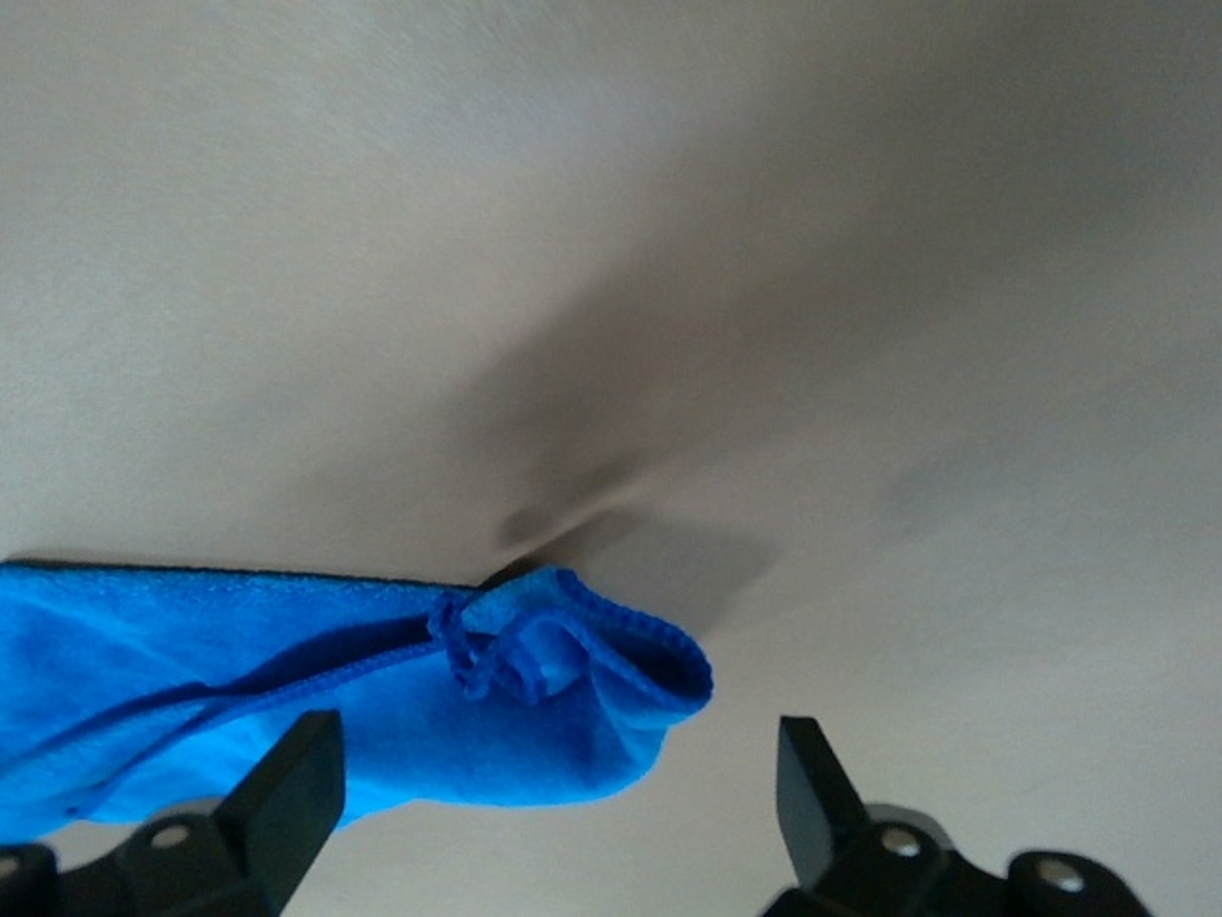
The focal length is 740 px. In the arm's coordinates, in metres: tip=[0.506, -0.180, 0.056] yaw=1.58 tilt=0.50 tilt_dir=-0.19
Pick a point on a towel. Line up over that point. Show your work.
Towel: at (524, 692)
Spot straight below the gripper: (581, 643)
Offset right in the picture ≈ -0.016 m
Offset up in the picture ≈ -0.023 m
Picture right, in the arm's axes = (cos(yaw), sin(yaw)) = (cos(1.58), sin(1.58)) = (-0.009, 1.000)
Picture up, in the arm's axes = (-sin(yaw), cos(yaw)) = (-1.000, -0.009)
Move = offset right * picture right + offset up * picture up = -0.016 * (-0.009, 1.000) + (-0.023) * (-1.000, -0.009) = (0.023, -0.016) m
Goal = tip + move = (0.506, -0.180) + (0.023, -0.016) = (0.529, -0.196) m
Length of the move = sqrt(0.023^2 + (-0.016)^2) = 0.028 m
Lined up to begin with (within 0.02 m)? 0.028 >= 0.02, so no
